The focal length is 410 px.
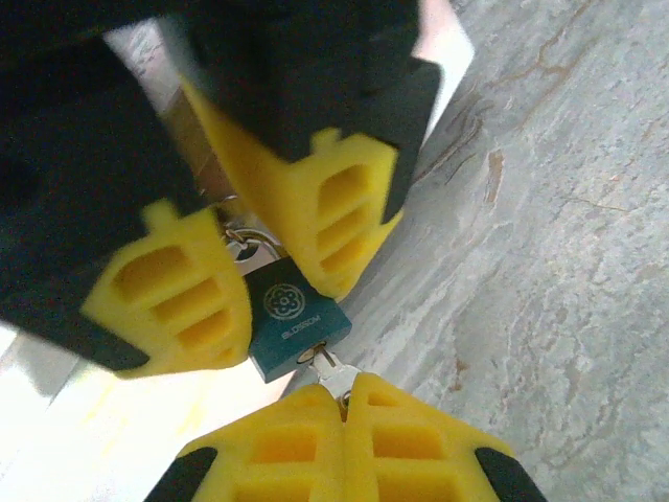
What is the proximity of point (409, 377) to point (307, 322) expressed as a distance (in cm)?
6.3

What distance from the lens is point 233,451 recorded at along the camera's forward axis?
0.063 meters

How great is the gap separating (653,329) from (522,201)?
6.0 centimetres

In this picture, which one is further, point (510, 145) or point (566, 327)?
point (510, 145)

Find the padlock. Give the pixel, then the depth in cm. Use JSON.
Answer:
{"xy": [290, 326], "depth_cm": 11.0}

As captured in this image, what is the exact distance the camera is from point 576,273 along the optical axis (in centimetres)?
13.6

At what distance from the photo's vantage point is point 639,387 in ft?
0.378

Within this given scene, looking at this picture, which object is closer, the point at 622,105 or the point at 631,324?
the point at 631,324

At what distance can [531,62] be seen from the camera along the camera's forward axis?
177 mm

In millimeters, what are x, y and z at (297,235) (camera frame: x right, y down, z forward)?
(-7, -3, 87)

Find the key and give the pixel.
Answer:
[327,368]

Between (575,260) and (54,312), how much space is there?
0.145m

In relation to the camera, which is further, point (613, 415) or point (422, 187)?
point (422, 187)

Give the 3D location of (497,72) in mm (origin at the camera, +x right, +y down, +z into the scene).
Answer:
(75, -81, 185)

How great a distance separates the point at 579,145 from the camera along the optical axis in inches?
5.96

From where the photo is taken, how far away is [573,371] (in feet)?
0.411

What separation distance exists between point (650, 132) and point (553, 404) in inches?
3.87

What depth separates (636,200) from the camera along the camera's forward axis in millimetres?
134

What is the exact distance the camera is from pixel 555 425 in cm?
12.3
